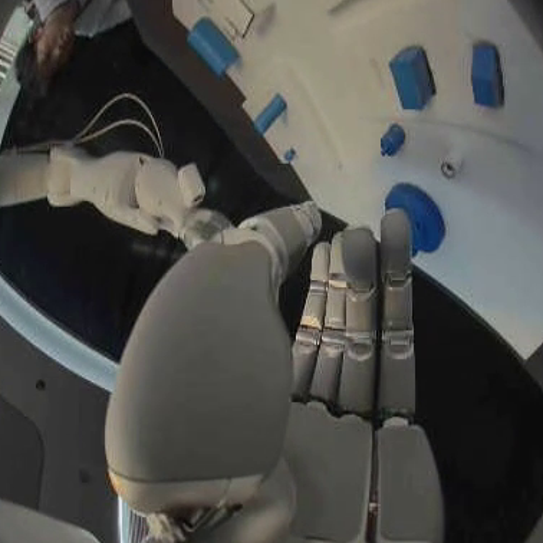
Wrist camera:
Input: Would you say the point at (390,165) sits under 20 centimeters away from the camera? Reply YES or NO.
Output: YES
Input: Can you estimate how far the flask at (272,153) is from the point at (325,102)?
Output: not in view
Input: Where in the image do you see the disc, and how far from the camera (in cm)?
Output: (415,217), 13.8 centimeters
